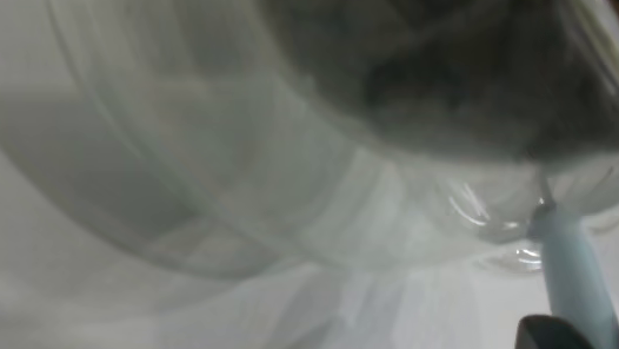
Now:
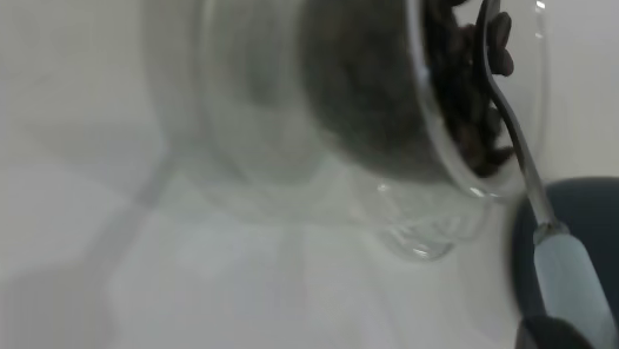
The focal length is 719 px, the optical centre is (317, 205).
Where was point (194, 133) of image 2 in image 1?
[99, 151]
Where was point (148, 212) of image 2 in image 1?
[30, 332]
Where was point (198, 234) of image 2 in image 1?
[151, 332]
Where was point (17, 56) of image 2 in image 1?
out of view
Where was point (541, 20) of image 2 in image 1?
out of view
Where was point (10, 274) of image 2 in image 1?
out of view
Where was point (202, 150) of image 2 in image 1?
[124, 177]
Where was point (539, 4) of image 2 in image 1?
out of view
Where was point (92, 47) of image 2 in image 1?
out of view
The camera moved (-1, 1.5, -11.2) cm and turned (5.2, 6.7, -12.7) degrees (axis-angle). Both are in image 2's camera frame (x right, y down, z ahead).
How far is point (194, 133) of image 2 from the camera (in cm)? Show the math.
Match in image 1: (99, 151)
Lens distortion: small
Corrected for the turn = (99, 151) rotated by (-5.2, -6.7, 12.7) degrees = (16, 157)
Parallax in x = 16 - 194 = -178 px
Pixels from centre = 16 - 317 = -301 px
Depth = (focal length × move right - pixels from centre × move ahead) / parallax = (719 × (-1) - (-301) × (-11.2)) / (-178) = (-719 - 3371.2) / (-178) = -4090.2 / (-178) = 23.0 cm
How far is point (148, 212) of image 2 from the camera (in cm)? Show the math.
Match in image 1: (30, 332)
Lens distortion: small
Corrected for the turn = (30, 332) rotated by (-5.2, -6.7, 12.7) degrees = (-109, 328)
Parallax in x = -109 - 148 = -257 px
Pixels from centre = -109 - 317 = -426 px
Depth = (focal length × move right - pixels from centre × move ahead) / parallax = (719 × (-1) - (-426) × (-11.2)) / (-257) = (-719 - 4771.2) / (-257) = -5490.2 / (-257) = 21.4 cm
